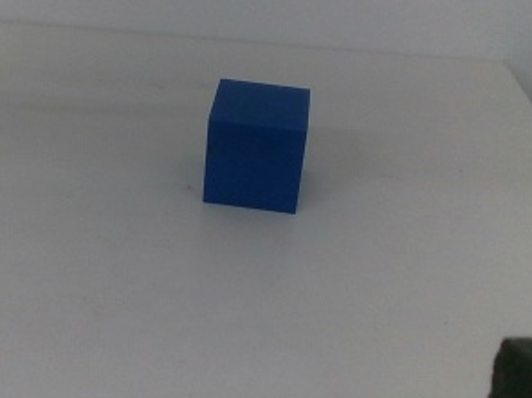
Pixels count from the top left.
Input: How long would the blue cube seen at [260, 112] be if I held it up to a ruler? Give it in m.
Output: around 0.069 m
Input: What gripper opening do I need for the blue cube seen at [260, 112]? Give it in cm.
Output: Best guess: 4.9 cm.
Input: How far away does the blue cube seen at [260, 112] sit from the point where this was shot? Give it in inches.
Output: About 16.9 in from the camera.
